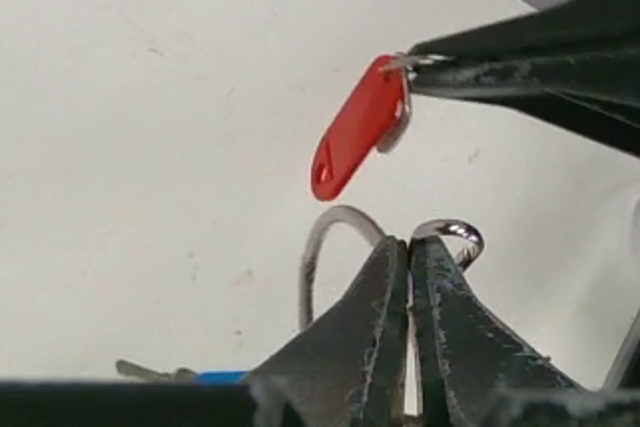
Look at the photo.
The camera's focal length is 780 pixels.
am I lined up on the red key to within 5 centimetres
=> yes
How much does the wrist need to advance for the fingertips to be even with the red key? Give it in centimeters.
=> 5.6
